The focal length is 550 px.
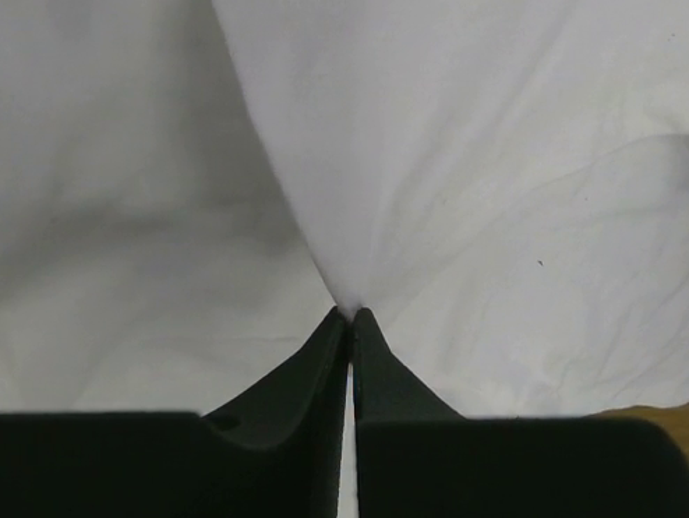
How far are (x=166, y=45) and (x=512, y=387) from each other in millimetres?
212

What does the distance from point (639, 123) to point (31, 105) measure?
8.22 inches

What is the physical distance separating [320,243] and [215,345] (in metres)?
0.050

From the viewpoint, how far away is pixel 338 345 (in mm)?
117

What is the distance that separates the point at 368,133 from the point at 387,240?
0.131 feet

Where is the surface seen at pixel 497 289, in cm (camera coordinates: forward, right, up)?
(22.6, 6.4, -1.3)

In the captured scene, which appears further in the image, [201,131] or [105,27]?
[201,131]

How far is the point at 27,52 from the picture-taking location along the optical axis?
128 millimetres

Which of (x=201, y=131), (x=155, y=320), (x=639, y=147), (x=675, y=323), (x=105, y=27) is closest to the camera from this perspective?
(x=105, y=27)

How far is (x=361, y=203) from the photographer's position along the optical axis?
0.180m

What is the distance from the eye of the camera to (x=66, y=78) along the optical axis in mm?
134

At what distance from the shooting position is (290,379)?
95 millimetres

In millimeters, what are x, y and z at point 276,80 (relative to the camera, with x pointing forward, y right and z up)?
(152, -19, 50)

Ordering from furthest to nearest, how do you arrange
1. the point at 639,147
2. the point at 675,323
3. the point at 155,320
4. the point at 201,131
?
the point at 675,323, the point at 639,147, the point at 155,320, the point at 201,131

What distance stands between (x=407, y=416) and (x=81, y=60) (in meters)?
0.115

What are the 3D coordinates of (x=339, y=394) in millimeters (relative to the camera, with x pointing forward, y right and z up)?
(87, -1, -22)

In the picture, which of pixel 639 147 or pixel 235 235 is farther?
pixel 639 147

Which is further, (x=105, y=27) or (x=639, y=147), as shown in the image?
(x=639, y=147)

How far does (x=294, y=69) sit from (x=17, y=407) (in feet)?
0.432

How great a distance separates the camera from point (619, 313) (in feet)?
0.889

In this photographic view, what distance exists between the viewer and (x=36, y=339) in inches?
6.44

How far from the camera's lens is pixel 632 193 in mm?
230

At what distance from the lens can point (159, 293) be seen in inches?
6.74
